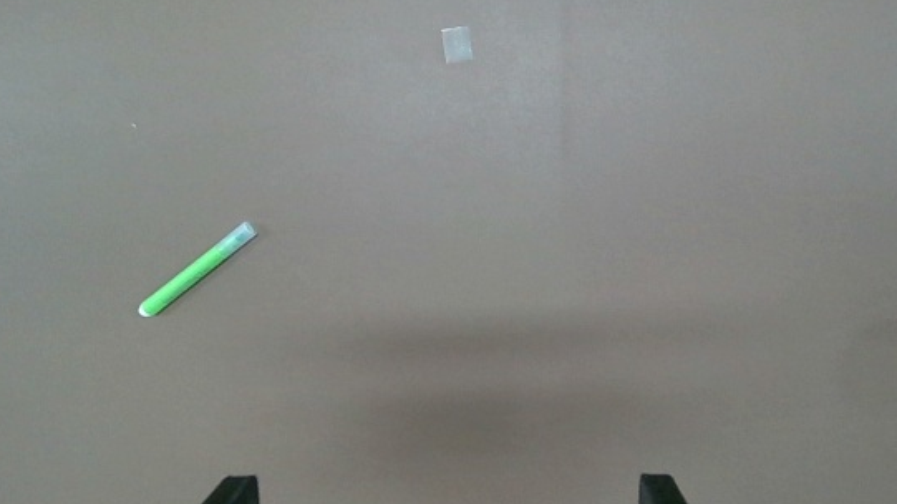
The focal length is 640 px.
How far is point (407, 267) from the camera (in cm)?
58.8
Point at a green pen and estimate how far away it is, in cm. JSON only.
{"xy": [223, 251], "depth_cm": 58.3}
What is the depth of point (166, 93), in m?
0.58
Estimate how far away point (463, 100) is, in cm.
57.1
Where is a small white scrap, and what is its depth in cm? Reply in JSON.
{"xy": [455, 38], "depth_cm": 56.5}
